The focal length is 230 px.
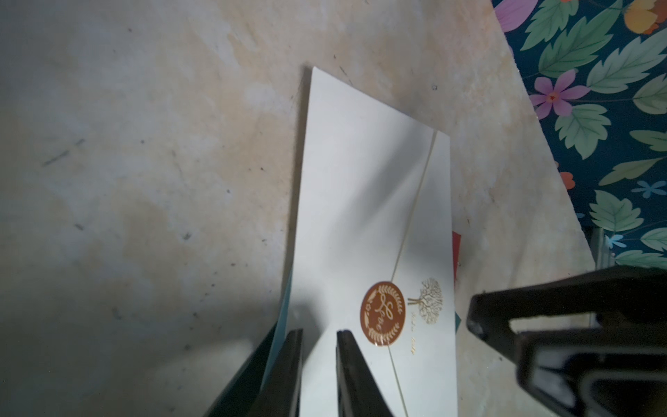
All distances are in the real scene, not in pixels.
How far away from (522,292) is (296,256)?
101 mm

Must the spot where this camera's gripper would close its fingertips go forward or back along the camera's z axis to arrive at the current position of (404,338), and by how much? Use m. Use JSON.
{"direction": "forward", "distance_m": 0.033}

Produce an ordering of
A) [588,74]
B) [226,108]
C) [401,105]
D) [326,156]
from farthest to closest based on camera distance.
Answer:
[588,74]
[401,105]
[326,156]
[226,108]

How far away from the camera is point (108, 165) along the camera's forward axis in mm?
75

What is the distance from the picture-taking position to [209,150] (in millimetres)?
91

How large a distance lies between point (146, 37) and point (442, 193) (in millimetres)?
177

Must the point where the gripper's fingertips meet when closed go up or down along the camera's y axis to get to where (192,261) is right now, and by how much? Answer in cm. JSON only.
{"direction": "up", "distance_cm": 3.3}

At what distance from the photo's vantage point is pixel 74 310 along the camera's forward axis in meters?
0.068

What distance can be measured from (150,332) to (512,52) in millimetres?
457

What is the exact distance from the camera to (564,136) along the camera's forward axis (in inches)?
13.42

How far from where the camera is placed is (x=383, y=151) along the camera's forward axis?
138 mm

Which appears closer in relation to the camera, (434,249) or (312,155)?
(312,155)

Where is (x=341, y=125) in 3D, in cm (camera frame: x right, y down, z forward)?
(0.9, -4.1, 12.3)

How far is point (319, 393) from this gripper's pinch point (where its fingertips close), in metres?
0.023

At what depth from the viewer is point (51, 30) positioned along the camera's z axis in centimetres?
7.2

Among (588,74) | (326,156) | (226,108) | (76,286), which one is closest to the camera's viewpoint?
(76,286)

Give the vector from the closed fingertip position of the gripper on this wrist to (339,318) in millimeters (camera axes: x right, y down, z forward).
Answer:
(7, -2, 15)

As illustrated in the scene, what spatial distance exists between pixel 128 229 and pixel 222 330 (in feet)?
0.150

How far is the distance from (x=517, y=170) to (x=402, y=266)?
19.8 centimetres

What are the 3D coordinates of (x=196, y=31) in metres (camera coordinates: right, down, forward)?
(-0.051, -0.067, 0.093)

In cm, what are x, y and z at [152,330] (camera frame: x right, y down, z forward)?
(-5.6, 3.8, 7.7)

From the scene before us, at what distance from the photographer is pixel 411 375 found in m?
0.125

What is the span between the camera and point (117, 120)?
0.078 meters

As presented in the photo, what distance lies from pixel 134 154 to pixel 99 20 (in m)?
0.044

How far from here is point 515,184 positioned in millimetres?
232

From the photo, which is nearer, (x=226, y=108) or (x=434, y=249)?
(x=226, y=108)

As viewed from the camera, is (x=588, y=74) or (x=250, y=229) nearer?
(x=250, y=229)
